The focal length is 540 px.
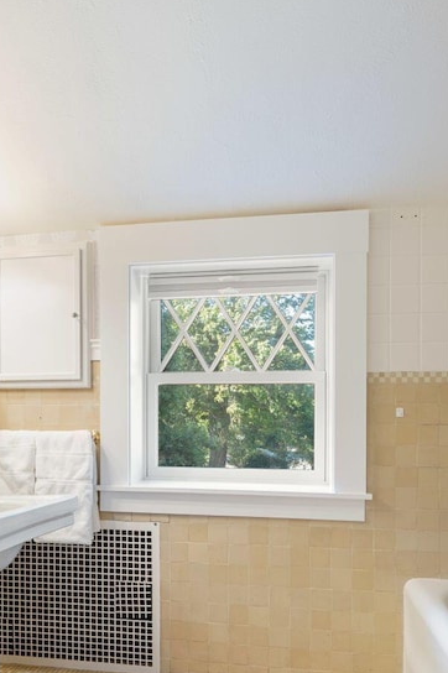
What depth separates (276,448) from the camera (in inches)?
92.2

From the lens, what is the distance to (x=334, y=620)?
2.03 metres

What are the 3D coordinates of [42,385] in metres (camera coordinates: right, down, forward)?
(-0.80, 0.23, 2.31)

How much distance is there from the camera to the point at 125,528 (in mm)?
2178

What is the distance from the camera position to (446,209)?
2.22 meters

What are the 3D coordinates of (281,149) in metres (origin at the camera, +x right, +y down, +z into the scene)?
(0.20, -0.64, 2.03)

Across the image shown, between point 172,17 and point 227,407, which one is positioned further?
point 227,407

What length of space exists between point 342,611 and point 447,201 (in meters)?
1.66

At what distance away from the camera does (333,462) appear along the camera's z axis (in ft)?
7.01

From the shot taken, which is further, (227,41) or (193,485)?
(193,485)

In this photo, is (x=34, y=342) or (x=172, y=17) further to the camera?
(x=34, y=342)

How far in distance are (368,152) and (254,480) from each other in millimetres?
1353

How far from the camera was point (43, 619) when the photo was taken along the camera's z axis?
2171 mm

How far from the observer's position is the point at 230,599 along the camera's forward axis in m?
2.08

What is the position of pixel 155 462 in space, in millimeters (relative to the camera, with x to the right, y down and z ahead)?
(-320, 590, 2393)

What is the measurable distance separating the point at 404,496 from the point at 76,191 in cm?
178

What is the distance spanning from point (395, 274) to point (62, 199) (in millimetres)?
1367

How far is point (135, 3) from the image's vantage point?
1681mm

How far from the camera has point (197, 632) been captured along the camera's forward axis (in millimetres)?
2082

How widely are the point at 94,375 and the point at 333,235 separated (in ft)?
3.75

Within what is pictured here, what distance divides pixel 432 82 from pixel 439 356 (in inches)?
36.8
